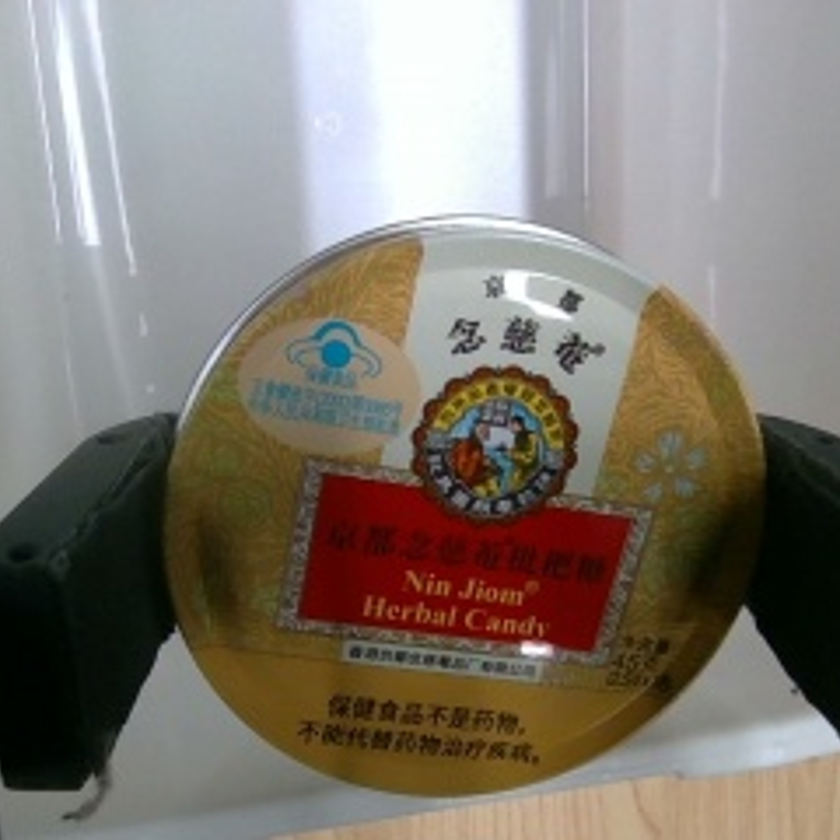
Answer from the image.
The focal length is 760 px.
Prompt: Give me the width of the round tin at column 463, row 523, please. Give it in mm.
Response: To grasp the round tin at column 463, row 523, the gripper must open about 59mm.

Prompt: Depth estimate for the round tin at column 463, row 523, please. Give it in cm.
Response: The distance between the lens and the round tin at column 463, row 523 is 7.4cm.

